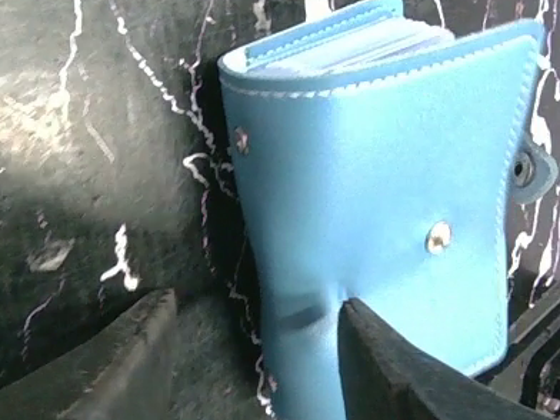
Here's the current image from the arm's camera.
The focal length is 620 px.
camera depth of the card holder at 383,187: 0.143 m
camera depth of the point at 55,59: 0.115 m
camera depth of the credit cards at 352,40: 0.156 m
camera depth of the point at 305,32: 0.155 m
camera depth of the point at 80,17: 0.116 m
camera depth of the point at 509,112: 0.153 m
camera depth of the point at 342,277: 0.151 m
